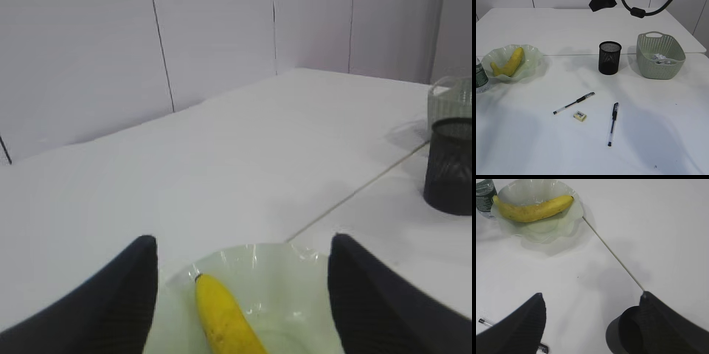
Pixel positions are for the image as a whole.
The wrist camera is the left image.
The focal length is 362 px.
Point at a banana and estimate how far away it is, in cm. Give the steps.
Position in the image: (225, 320)
Edges: (204, 331), (240, 309)
Apparent span = √((240 − 204)² + (331 − 309)²) = 42 px
Actual span ≈ 3.6 cm
Distance from the camera = focal length × actual span ÷ apparent span = 362 × 3.6 ÷ 42 = 31.0 cm
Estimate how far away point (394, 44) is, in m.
1.61
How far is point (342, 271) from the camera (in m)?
0.10
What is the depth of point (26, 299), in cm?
42.3
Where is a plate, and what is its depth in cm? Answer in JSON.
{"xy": [295, 273], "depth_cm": 36.5}
